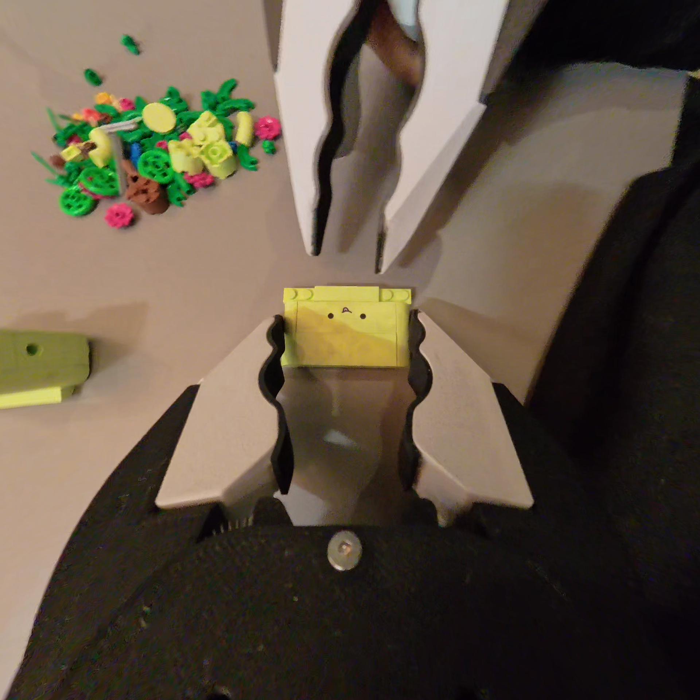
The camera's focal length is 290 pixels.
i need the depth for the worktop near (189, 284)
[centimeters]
About 15.8 cm

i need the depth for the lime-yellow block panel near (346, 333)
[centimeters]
About 14.2 cm

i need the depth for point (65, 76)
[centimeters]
About 18.7 cm

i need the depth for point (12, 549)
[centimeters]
About 13.4 cm

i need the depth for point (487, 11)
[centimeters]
About 8.4 cm

